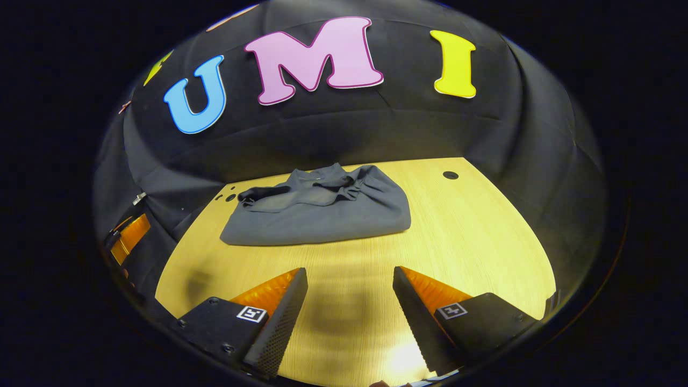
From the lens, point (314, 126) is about 49 cm away.
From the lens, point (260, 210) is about 45 cm away.
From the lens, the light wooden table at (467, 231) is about 30 cm away.
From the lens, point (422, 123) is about 49 cm away.
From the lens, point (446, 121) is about 47 cm away.
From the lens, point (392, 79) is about 37 cm away.
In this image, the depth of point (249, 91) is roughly 36 cm.
